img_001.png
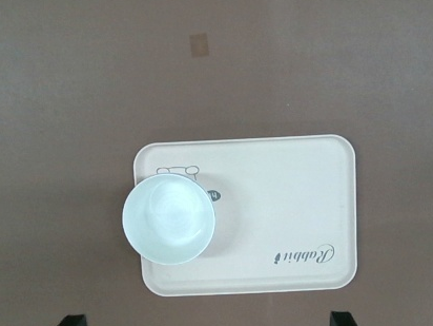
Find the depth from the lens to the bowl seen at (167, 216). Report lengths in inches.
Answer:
22.2
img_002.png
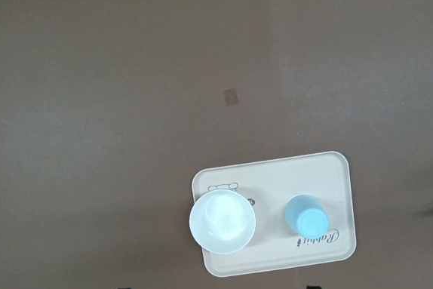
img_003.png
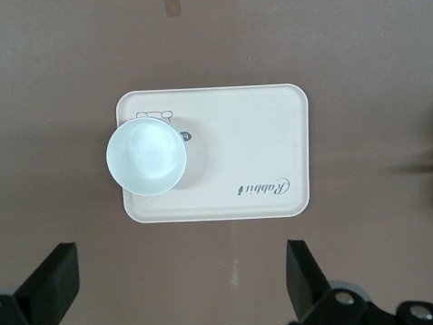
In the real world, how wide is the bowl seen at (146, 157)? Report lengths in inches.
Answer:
4.6
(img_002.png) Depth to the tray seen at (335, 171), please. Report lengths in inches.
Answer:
22.5
